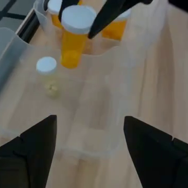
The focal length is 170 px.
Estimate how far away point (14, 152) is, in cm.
6.1
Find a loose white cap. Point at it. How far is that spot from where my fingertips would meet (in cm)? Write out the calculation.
Where the fingertips would meet: at (94, 125), depth ≈ 11.0 cm
Loose white cap: at (46, 64), depth ≈ 21.7 cm
Ahead = object depth − fingertip depth = 21.7 − 11.0 = 10.7 cm
Right of the fingertips ≈ -5.1 cm
Down from the fingertips ≈ -5.9 cm
Straight-line distance = √(ahead² + right² + down²) = √(10.7² + (-5.1)² + (-5.9)²) = 13.2 cm
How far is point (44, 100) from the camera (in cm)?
26.6
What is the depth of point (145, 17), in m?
0.362
